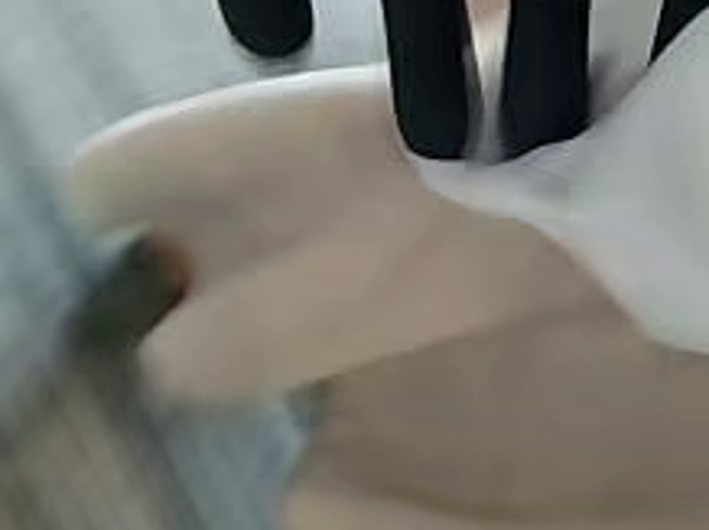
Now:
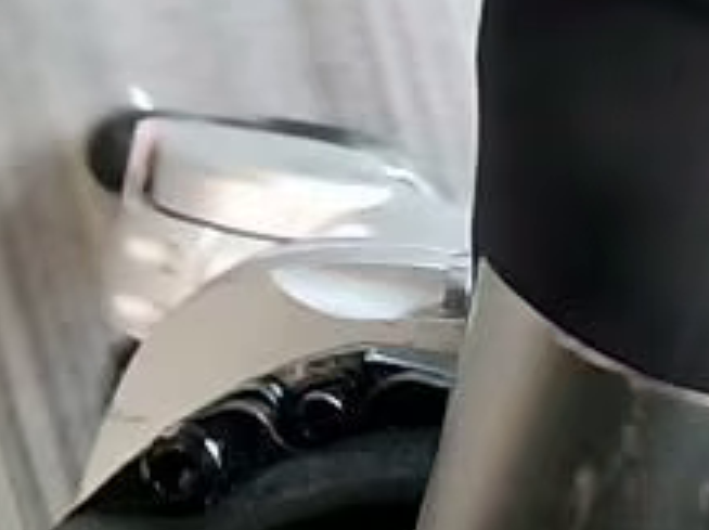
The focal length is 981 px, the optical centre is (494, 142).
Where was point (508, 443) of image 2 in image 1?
moved
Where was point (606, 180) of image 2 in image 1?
moved
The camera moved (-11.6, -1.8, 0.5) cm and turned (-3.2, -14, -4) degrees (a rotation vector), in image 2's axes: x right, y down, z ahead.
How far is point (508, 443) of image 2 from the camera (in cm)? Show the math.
Match in image 1: it moved, so can't triangulate
Depth by eye ≈ 7.5 cm
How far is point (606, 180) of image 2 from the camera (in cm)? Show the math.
Match in image 1: it moved, so can't triangulate
Depth by eye ≈ 6.4 cm
